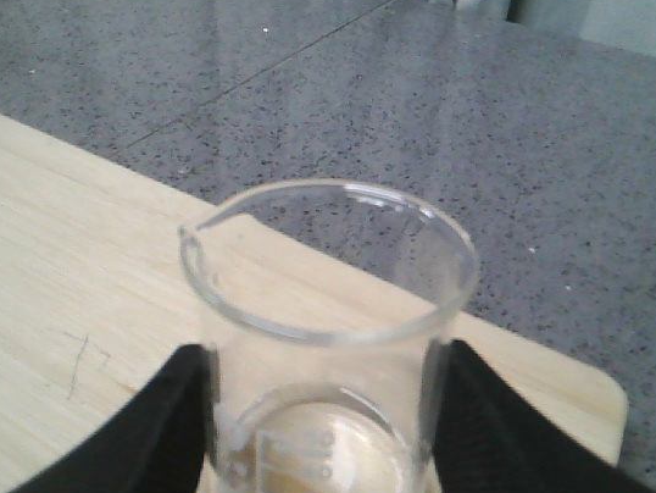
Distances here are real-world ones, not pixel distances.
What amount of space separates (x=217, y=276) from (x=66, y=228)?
0.292 ft

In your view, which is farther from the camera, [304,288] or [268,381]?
[304,288]

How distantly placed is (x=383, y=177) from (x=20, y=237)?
146 mm

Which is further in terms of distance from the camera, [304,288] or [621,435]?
[304,288]

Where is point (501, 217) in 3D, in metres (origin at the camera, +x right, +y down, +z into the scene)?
(0.072, -0.012, 0.248)

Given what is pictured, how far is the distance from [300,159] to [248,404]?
17.0 cm

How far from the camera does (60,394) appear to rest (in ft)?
0.483

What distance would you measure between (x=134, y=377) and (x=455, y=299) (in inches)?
3.24

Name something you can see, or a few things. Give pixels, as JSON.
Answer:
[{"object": "glass beaker", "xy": [329, 334]}]

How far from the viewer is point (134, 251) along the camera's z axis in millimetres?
188

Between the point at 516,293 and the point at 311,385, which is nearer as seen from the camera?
the point at 311,385

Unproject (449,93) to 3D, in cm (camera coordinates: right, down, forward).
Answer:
(6.9, -8.7, 33.8)

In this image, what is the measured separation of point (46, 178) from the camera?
214mm

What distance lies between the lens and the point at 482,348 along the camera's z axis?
168 millimetres

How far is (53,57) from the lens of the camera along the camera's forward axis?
13.19 inches

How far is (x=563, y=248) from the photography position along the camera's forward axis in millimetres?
235

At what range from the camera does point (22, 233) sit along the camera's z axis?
0.191 m

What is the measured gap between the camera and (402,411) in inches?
4.99
